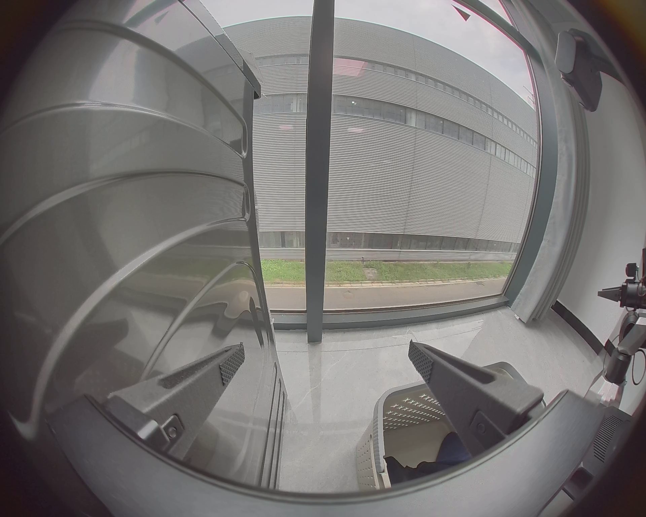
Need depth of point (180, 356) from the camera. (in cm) Close to 9.1 centimeters.
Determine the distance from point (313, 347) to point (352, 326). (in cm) Roughly 22.3 centimeters in a straight line.
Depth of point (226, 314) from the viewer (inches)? I'd estimate 6.7 inches.
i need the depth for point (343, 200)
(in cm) 66.3 centimeters from the camera.
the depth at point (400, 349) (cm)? About 71.1 centimeters.
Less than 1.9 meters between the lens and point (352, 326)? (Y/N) Y
